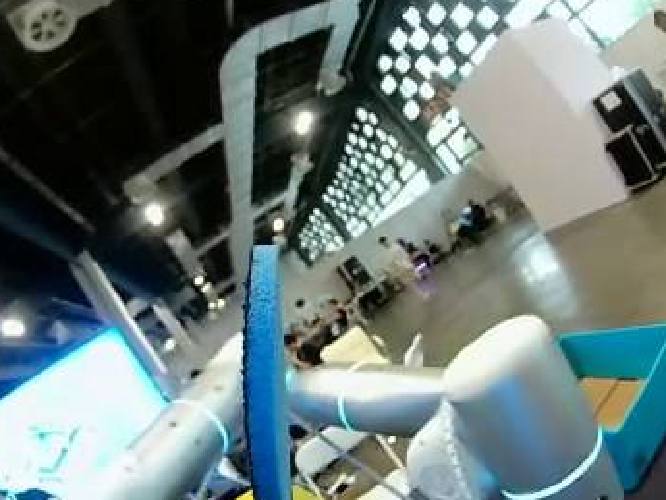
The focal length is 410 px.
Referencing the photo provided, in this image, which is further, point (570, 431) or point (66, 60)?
point (66, 60)

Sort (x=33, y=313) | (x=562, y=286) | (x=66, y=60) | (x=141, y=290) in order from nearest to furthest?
(x=562, y=286)
(x=66, y=60)
(x=33, y=313)
(x=141, y=290)

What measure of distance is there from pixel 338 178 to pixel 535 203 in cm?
429.1

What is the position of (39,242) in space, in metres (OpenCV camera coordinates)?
(-4.521, -0.362, 5.195)

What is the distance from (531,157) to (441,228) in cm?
292.0

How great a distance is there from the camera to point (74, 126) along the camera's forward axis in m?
5.15

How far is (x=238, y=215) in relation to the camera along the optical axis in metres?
8.32

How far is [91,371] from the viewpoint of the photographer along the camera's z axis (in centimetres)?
160.6

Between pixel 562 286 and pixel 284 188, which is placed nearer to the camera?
pixel 562 286

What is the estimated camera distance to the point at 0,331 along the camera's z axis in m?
5.34

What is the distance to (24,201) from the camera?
4.98 meters

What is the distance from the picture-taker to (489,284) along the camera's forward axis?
557.3 centimetres

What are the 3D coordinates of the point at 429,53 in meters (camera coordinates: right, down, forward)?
(1.826, -3.684, 6.751)

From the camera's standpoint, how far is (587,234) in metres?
4.57

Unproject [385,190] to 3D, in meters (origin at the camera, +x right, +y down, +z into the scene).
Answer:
(1.089, -1.266, 8.407)

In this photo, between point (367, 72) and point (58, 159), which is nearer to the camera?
point (58, 159)

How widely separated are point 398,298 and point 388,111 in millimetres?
3789

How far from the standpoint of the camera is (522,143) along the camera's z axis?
5436 millimetres

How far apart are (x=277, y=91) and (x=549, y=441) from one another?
25.093ft

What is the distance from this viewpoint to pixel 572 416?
0.770 feet

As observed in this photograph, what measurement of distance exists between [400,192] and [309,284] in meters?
2.67

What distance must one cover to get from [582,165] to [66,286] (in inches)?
339.37

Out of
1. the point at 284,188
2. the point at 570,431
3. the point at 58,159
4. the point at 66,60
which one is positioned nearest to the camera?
the point at 570,431
